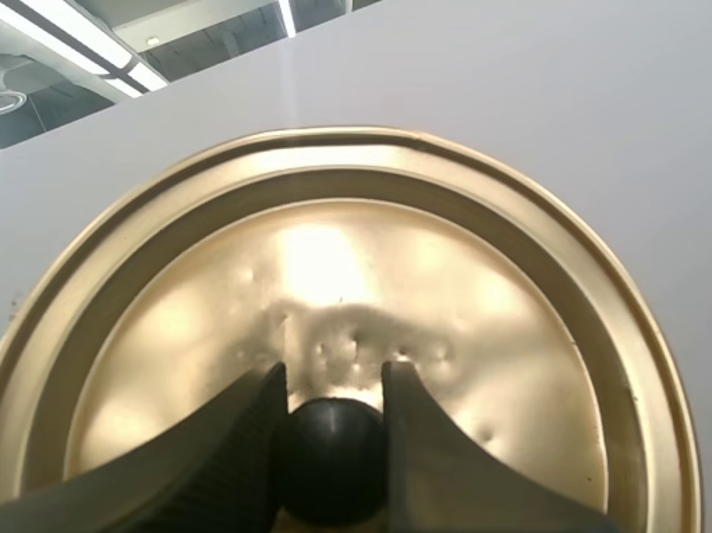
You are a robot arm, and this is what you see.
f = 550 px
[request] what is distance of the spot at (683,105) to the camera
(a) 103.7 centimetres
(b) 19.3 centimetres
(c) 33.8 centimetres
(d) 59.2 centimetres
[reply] c
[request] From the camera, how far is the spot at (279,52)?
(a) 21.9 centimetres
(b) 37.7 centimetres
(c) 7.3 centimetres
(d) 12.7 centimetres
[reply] b
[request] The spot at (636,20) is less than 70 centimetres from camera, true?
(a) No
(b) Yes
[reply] b
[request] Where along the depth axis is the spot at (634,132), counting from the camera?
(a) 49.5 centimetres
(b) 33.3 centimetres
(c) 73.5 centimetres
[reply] b
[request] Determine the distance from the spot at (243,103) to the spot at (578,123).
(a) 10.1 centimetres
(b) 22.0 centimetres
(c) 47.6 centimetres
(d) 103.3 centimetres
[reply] b
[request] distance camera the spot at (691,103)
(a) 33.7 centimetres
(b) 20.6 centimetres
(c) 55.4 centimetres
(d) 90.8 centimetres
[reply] a
